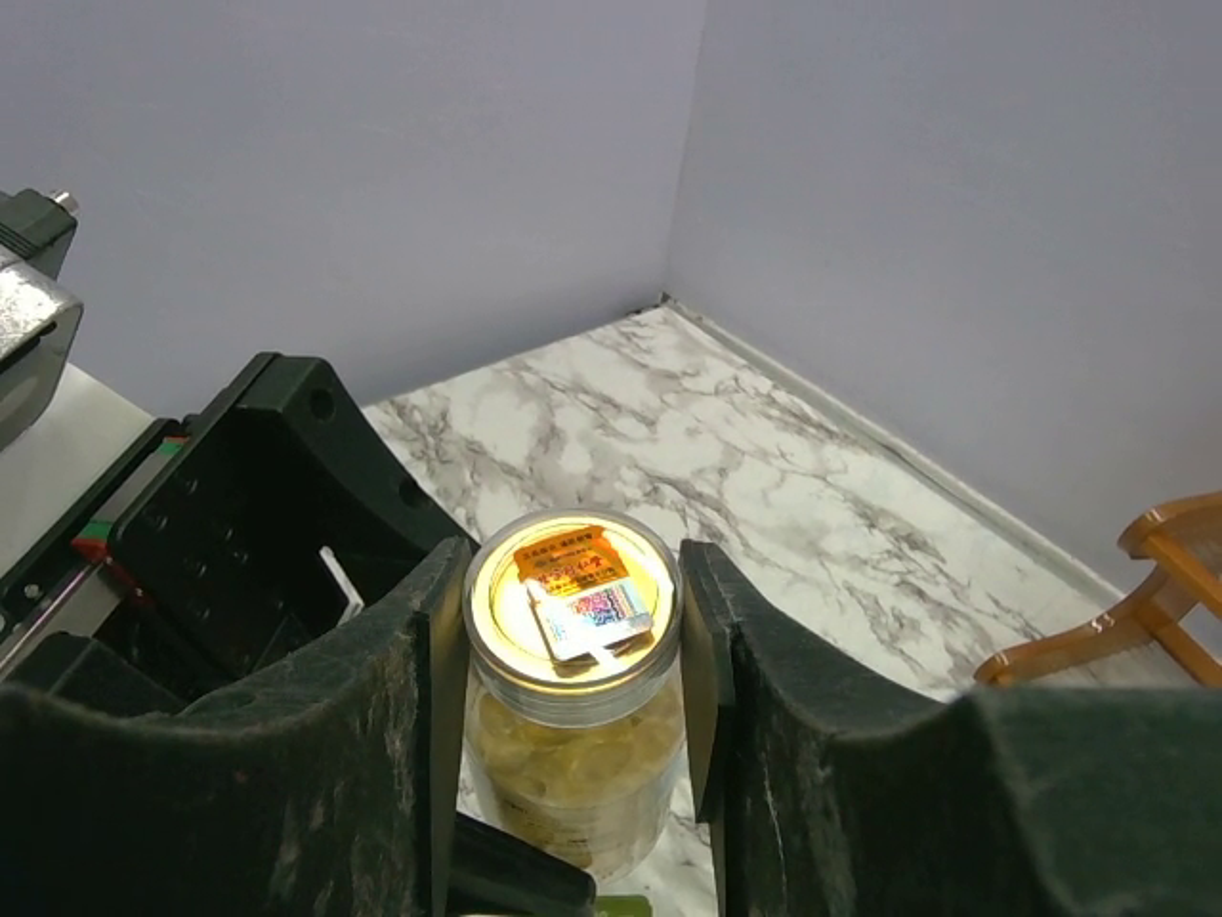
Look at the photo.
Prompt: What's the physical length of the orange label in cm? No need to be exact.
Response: 2 cm

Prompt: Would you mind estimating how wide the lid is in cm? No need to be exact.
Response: 4 cm

